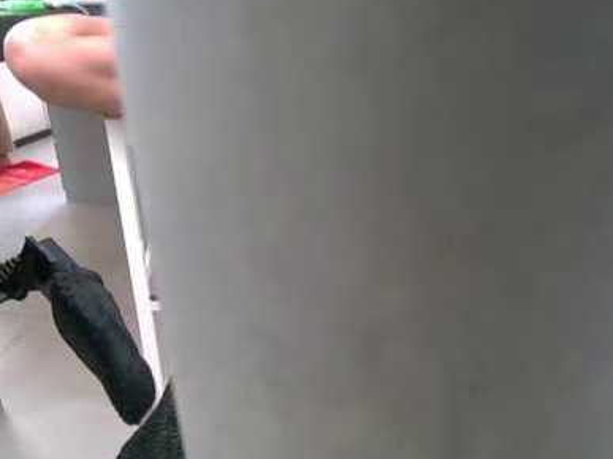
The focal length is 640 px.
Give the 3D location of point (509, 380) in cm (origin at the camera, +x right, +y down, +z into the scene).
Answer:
(1.7, 1.2, 5.1)

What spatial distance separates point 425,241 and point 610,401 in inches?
0.81

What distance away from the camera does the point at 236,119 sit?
51 millimetres

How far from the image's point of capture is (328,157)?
0.049m

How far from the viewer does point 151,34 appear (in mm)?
54

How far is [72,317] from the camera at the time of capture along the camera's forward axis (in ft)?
0.746

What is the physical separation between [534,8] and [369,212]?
18mm

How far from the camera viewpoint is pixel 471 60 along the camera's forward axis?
4.5 centimetres

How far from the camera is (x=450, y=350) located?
51 mm

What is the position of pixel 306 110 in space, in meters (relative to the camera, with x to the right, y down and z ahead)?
(0.000, -0.009, 0.048)

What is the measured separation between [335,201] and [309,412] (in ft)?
0.063

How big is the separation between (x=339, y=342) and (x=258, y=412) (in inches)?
0.45

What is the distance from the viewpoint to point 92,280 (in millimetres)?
240

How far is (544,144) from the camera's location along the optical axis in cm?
4.5

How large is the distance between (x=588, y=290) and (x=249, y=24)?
33 millimetres

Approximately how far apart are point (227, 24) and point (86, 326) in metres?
0.199

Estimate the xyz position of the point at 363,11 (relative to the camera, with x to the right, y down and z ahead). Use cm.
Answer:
(0.4, -1.6, 4.6)

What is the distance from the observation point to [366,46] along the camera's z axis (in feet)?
0.153
